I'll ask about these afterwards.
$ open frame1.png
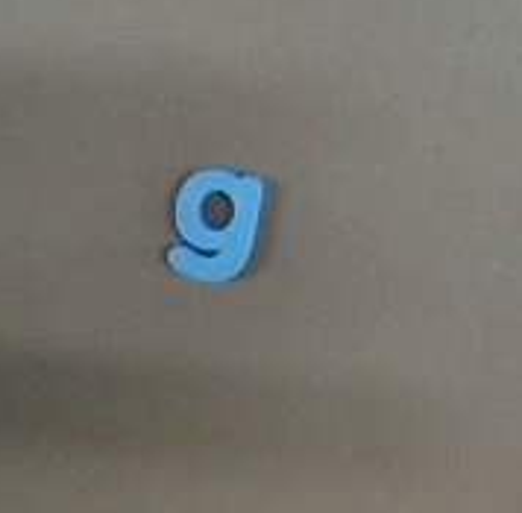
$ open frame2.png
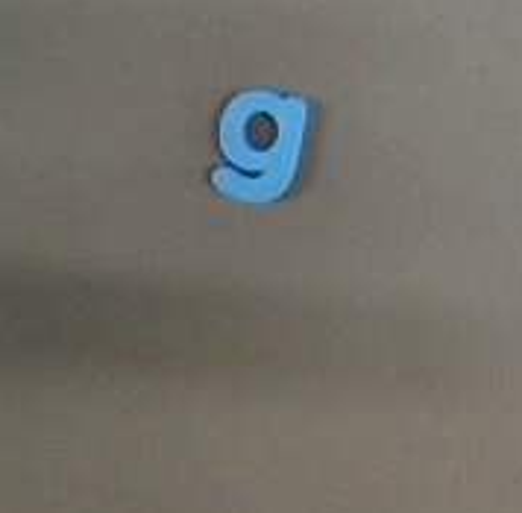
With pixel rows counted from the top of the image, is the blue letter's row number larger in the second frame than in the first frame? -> no
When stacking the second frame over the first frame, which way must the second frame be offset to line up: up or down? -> down
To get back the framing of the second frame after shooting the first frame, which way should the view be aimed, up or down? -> down
